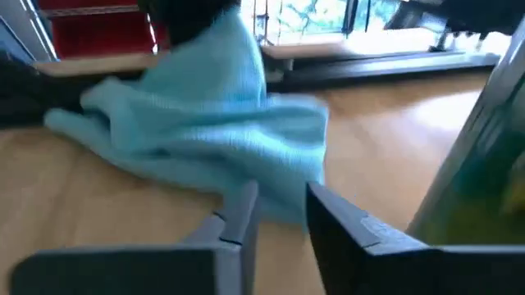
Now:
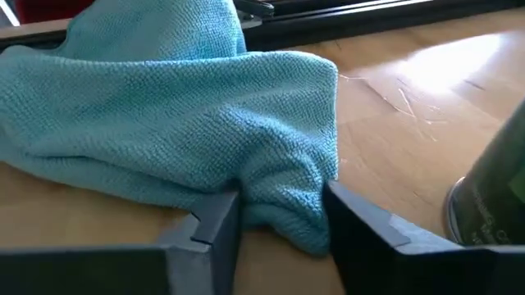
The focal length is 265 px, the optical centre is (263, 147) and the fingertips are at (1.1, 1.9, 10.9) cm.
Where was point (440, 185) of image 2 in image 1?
[403, 207]
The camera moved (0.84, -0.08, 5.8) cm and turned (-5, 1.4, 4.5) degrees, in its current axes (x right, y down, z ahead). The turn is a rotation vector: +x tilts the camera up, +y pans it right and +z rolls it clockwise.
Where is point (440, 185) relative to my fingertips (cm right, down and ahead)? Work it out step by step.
Same point in image 1: (403, 207)
Lens distortion: small
Corrected for the turn = (403, 207) rotated by (5, -1.4, -4.5) degrees = (396, 172)
Shift in x = 396 - 440 = -44 px
Pixels from centre = 396 - 263 = 133 px
Depth = (focal length · move right - pixels from centre · move ahead) / shift = (265 · 0.84 - 133 · 5.8) / (-44) = (222.6 - 771.4) / (-44) = -548.8 / (-44) = 12.5 cm
Right of the camera ≈ 8.5 cm
Down from the camera ≈ 1.8 cm
From the fingertips = (right, down, depth) - fingertips = (8.5, 1.8, 12.5) - (1.1, 1.9, 10.9) = (7.4, -0.1, 1.6) cm
Would closing now pinch that exact spot? no
